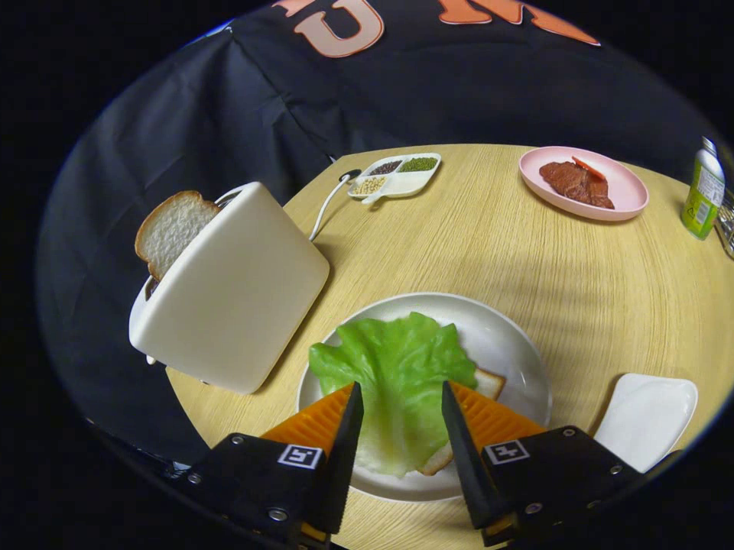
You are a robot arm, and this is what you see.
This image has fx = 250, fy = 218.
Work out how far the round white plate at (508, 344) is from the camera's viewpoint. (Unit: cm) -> 16.4
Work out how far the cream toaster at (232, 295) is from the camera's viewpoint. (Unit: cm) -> 20.8
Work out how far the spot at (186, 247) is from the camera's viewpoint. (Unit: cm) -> 17.9
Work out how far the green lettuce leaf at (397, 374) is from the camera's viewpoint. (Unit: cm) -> 18.2
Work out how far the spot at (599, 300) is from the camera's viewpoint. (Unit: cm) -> 15.4
